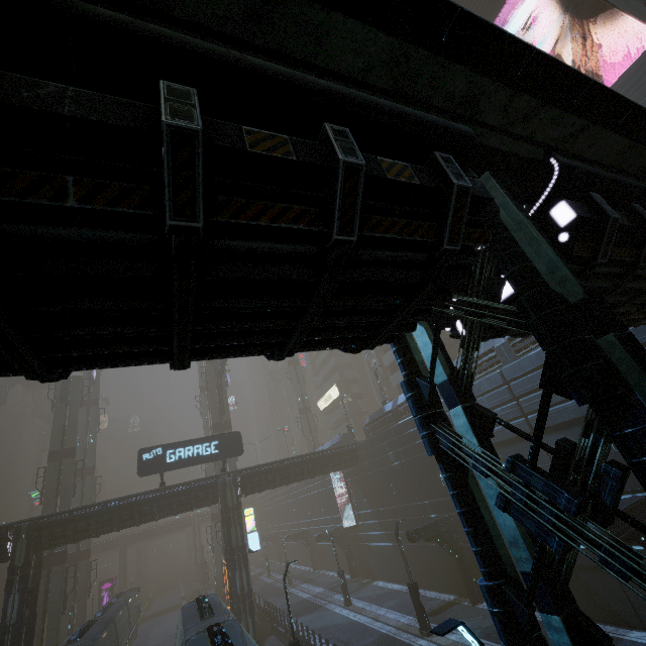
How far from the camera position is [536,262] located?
407 centimetres

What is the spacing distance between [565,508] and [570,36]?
56.7 meters

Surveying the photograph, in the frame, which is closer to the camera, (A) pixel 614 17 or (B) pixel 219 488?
(B) pixel 219 488

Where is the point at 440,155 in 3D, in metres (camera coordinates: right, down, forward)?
(1.28, -1.81, 3.51)

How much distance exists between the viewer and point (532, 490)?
3.98 m

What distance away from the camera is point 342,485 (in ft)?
120

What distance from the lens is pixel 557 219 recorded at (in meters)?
4.80

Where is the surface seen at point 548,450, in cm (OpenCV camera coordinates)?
(330, 187, 473)

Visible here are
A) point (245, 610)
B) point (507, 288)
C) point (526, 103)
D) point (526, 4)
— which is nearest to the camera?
point (526, 103)

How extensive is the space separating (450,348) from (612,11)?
42.0m

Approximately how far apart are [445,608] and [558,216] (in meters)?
26.4

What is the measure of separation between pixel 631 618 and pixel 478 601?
28.5ft

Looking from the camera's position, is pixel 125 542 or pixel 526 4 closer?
pixel 526 4

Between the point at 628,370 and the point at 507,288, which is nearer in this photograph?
the point at 628,370

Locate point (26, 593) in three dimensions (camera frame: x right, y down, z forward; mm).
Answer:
(-19447, 17724, 21203)

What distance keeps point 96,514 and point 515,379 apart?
29.7m

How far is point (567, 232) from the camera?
4.69 metres

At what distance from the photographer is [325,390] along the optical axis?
217 feet

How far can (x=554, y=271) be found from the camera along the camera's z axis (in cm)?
430

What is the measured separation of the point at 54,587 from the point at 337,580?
26.4 metres

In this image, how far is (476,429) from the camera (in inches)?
222

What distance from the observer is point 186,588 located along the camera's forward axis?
2685 inches

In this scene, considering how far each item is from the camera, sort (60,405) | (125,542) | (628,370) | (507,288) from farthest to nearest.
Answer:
1. (125,542)
2. (60,405)
3. (507,288)
4. (628,370)
